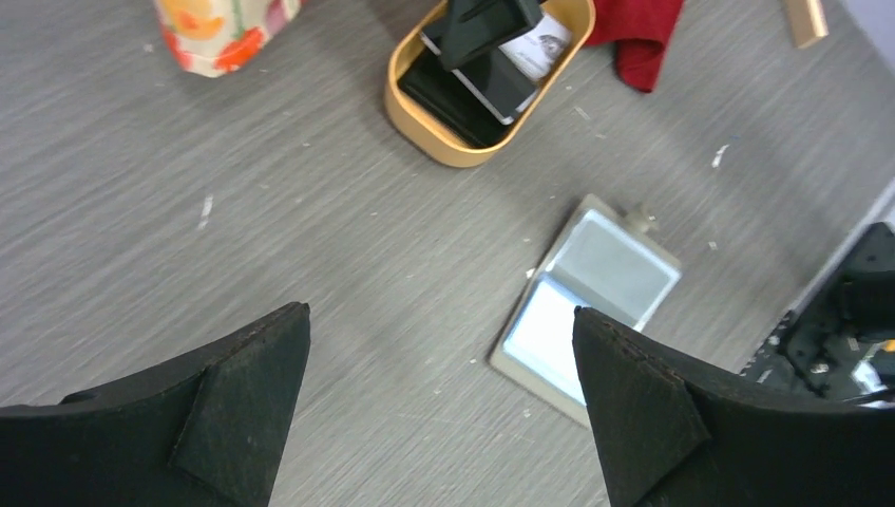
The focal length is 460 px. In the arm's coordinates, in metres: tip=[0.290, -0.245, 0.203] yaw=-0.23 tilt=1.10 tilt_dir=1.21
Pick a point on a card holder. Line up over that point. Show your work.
Card holder: at (430, 85)
Going straight down, the gripper lands at: (379, 334)
Error right in the picture ≈ 0.029 m
Error up in the picture ≈ 0.191 m
Picture right, in the arm's axes = (cos(yaw), sin(yaw)) = (cos(-0.23), sin(-0.23)) = (0.974, -0.228)
Picture up, in the arm's axes = (-sin(yaw), cos(yaw)) = (0.228, 0.974)
Move = error right × picture right + error up × picture up = 0.029 × (0.974, -0.228) + 0.191 × (0.228, 0.974) = (0.072, 0.179) m
New position = tip + move = (0.290, -0.245) + (0.072, 0.179) = (0.362, -0.066) m
Length of the move = √(0.072² + 0.179²) = 0.193 m
Lined up to begin with (within 0.02 m)? 0.193 ≥ 0.02, so no
